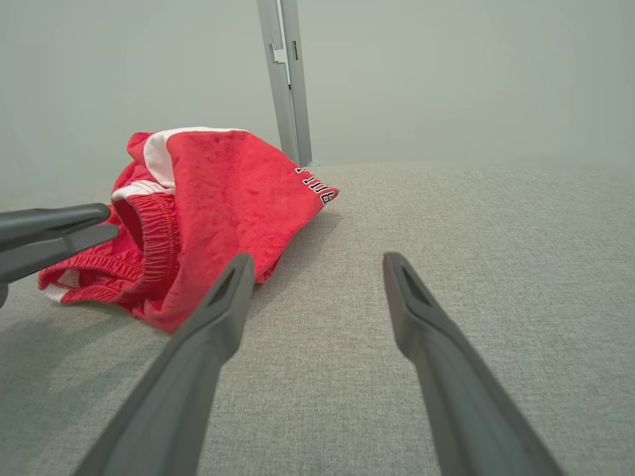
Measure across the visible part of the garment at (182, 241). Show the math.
Actual size ≈ 17.9 cm
Endpoints: (133, 315), (254, 136)
Size in pixels = √((254 − 133)² + (315 − 136)²) = 216 px
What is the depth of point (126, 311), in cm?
25.3
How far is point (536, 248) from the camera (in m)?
0.269
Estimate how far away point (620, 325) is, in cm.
20.4
